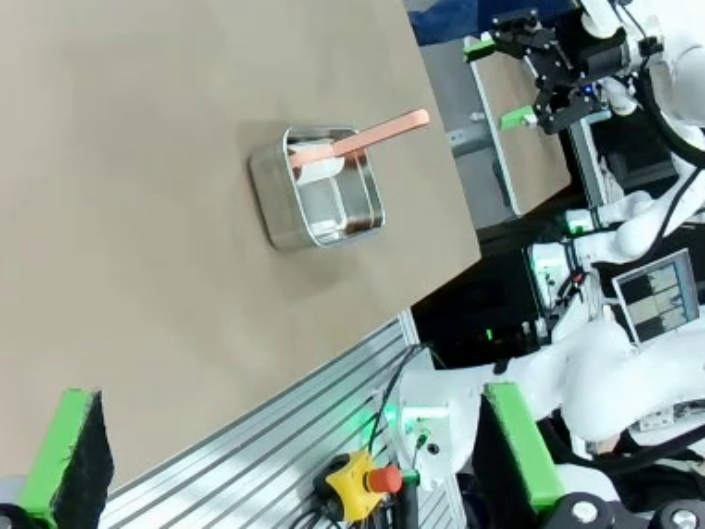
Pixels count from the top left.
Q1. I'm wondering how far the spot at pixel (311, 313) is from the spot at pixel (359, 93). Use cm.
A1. roughly 38.5 cm

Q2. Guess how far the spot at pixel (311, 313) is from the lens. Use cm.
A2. roughly 71.9 cm

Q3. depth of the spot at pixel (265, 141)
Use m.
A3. roughly 0.716 m

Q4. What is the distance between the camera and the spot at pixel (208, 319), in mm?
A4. roughly 576 mm

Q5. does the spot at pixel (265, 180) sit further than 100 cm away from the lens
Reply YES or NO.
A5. NO

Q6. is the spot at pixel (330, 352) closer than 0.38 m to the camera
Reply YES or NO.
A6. NO

